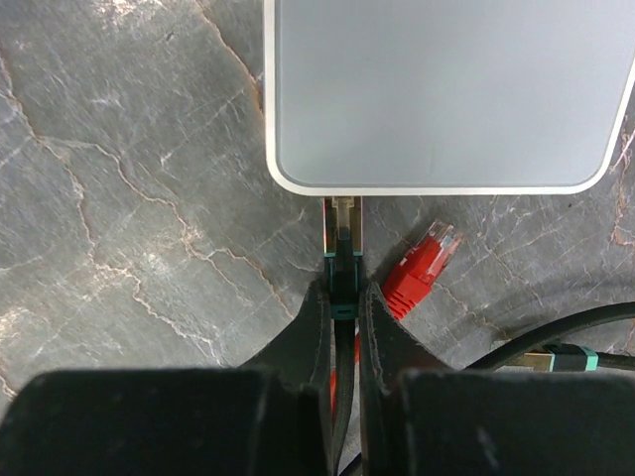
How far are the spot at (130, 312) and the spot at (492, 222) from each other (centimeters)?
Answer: 13.0 centimeters.
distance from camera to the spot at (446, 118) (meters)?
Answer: 0.113 meters.
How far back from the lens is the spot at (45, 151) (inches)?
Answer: 4.9 inches.
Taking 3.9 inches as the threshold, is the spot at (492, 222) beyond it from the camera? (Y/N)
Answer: Y.
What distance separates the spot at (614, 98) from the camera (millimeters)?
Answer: 115 millimeters.
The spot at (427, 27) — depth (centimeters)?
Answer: 10.6 centimeters.
